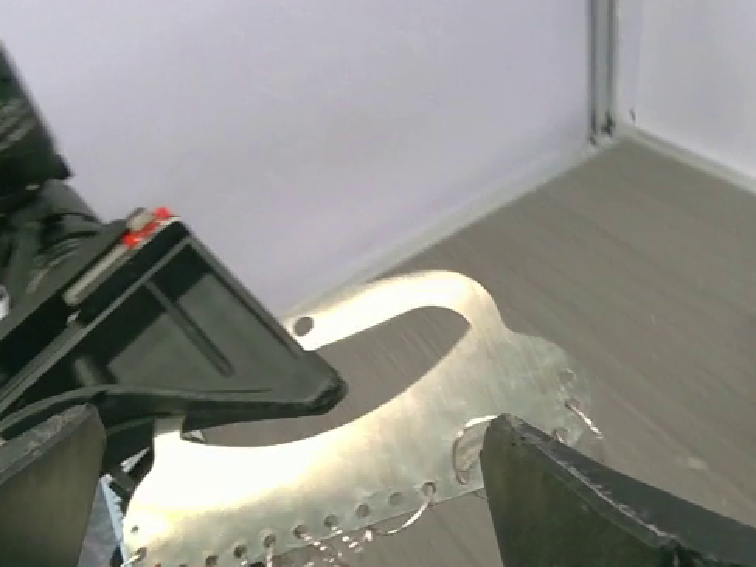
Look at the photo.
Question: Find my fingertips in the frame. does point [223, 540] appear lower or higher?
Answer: lower

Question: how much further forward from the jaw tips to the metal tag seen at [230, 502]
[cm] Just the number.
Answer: 1.1

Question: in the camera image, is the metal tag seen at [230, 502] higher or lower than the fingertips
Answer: lower

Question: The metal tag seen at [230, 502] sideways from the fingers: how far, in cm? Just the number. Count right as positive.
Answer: -1.8

